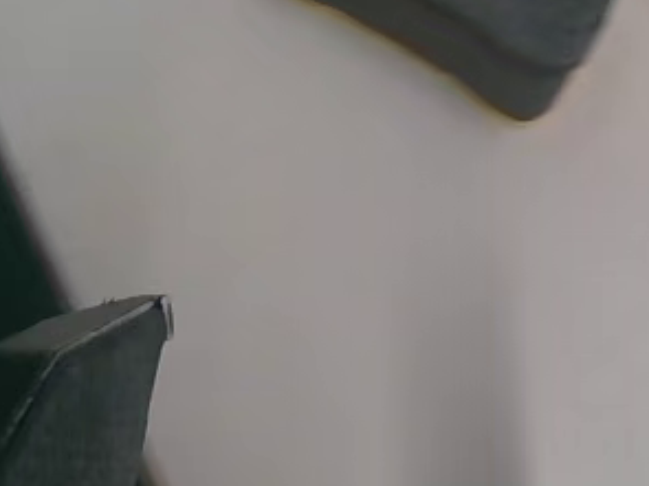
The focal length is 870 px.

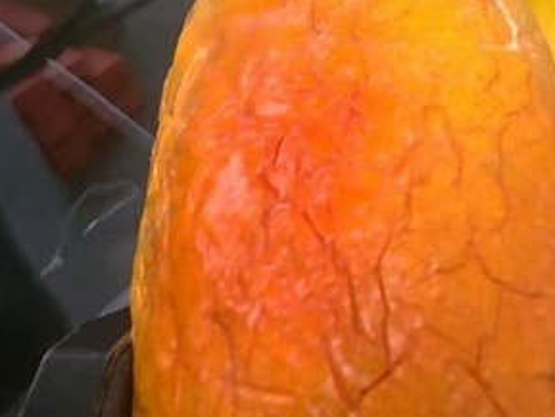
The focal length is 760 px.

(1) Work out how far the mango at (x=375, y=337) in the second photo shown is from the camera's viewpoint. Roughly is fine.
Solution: approx. 2 inches
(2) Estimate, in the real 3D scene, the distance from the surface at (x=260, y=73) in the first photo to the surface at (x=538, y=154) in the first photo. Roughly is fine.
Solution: approx. 3 inches
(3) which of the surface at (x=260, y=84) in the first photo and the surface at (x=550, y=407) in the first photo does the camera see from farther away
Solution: the surface at (x=260, y=84) in the first photo
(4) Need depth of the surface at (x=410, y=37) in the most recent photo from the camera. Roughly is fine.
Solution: approx. 3 inches
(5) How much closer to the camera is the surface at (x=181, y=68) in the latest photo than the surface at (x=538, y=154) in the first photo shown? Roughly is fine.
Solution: 5 inches
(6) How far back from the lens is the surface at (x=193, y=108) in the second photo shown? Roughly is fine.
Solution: approx. 3 inches
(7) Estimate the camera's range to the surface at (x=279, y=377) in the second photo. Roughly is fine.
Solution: approx. 2 inches
